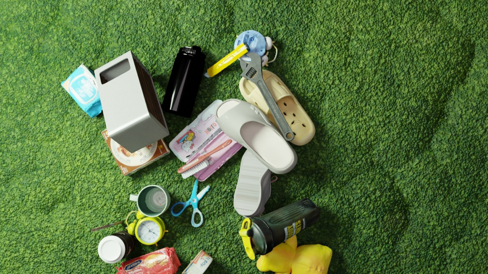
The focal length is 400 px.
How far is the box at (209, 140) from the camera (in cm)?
112.9
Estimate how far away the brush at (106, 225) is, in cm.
108.1
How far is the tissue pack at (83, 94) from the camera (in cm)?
114.9
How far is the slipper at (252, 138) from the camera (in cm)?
104.7
